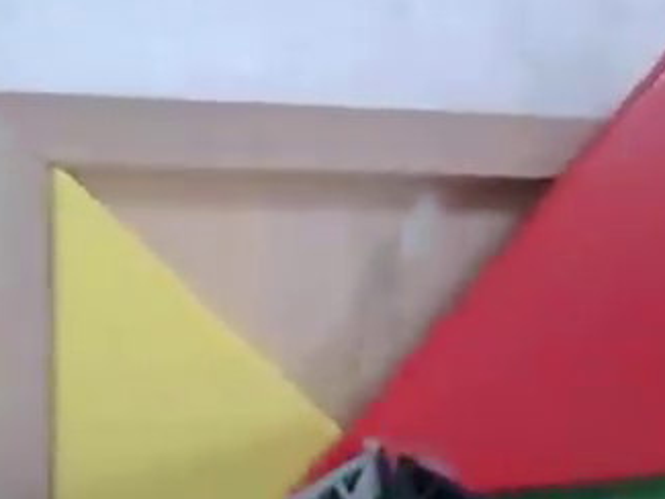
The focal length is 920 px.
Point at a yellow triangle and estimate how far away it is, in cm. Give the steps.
Location: (160, 424)
Endpoints: (52, 424), (334, 424)
Span in the image = 334 - 52 = 282 px
True span ≈ 3.9 cm
Distance from the camera = focal length · true span / span in the image = 920 · 3.9 / 282 = 12.7 cm
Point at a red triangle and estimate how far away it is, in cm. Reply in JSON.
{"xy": [600, 322], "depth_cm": 13.9}
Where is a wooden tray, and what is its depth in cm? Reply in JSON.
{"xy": [7, 403], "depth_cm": 12.8}
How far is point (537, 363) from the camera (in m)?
0.137
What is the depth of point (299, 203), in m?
0.139
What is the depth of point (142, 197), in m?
0.133
